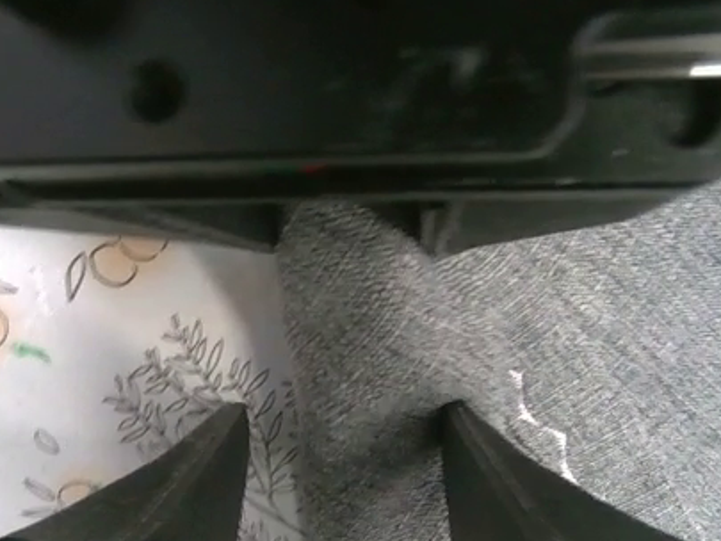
From where this photo was taken, how far away is the spot at column 296, row 221 in m? -> 0.14
What is the Euclidean distance between the spot at column 48, row 452 and the spot at column 296, row 221 in m? -> 0.07
Give the depth of the spot at column 200, row 221 relative to the camera. Give it in m. -> 0.08
I'd like the distance from the camera to the spot at column 600, row 454. Give it in m. -> 0.18
Compare the depth of the spot at column 48, row 452 and the spot at column 337, row 534; which is closer to the camera? -> spot at column 48, row 452
Along the viewing direction, how far away is the spot at column 315, row 476 in m? -> 0.16
Could you estimate how far the spot at column 574, row 296 is from the camera in m? -> 0.17
Any idea how far the spot at column 337, row 534 is from the spot at column 200, row 221 in m? -> 0.11
